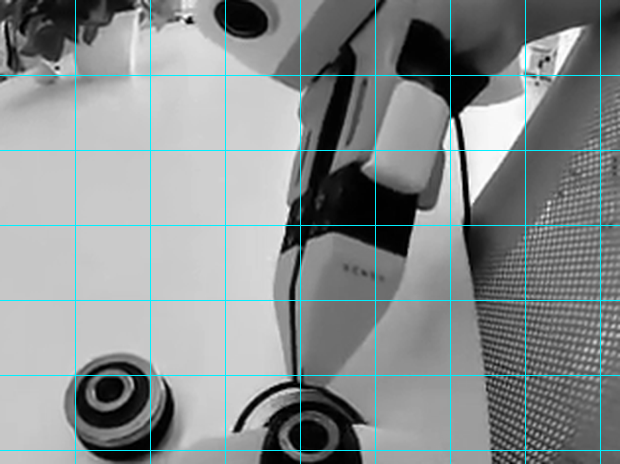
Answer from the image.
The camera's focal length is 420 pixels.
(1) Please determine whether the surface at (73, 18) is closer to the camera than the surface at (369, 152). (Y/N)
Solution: N.
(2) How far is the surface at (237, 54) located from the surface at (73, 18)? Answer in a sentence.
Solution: A straight line from the surface at (237, 54) to the surface at (73, 18) would be 0.666 meters long.
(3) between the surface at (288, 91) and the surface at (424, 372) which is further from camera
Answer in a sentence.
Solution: Between the surface at (424, 372) and the surface at (288, 91), the one that lies farther from the camera is the surface at (288, 91).
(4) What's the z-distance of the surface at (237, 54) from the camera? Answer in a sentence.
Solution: The z-distance from the camera to the surface at (237, 54) is 0.169 meters.
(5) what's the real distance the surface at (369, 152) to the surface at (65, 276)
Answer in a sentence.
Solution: Measured in 3D, the distance from the surface at (369, 152) to the surface at (65, 276) is 0.198 meters.
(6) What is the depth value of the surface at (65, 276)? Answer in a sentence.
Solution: The camera is separated from the surface at (65, 276) by 0.219 meters.
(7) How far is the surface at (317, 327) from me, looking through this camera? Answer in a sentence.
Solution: The estimated depth of the surface at (317, 327) from the camera is 0.120 meters.
